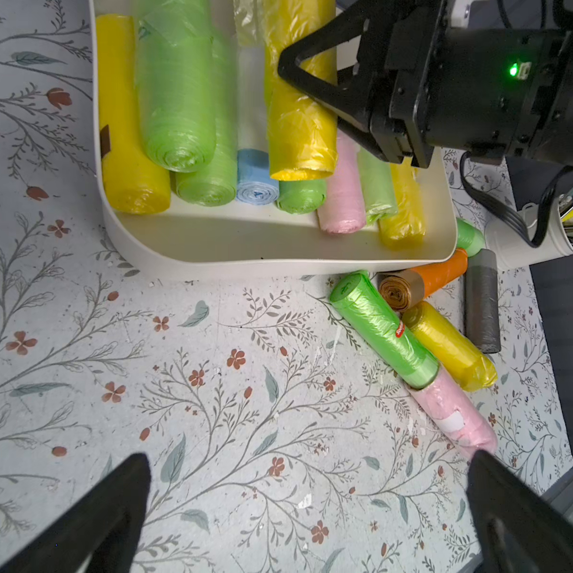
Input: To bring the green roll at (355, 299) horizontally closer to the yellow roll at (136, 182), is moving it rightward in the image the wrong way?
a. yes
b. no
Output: a. yes
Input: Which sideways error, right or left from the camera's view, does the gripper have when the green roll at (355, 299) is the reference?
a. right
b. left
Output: b. left
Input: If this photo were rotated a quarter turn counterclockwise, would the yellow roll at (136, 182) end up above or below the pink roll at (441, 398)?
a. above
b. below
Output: b. below
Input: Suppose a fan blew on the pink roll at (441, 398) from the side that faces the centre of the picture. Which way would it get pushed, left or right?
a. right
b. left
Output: a. right
